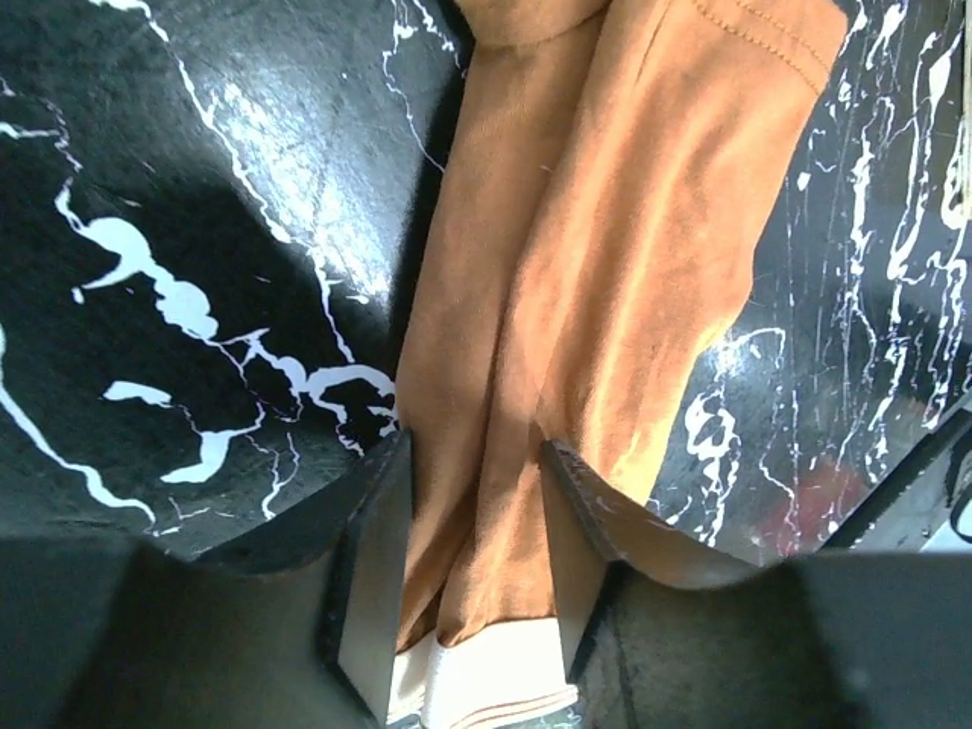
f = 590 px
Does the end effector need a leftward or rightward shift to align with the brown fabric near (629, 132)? right
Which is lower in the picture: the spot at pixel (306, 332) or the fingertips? the fingertips
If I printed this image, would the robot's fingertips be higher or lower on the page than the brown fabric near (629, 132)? lower
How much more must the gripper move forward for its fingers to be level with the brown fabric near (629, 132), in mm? 31
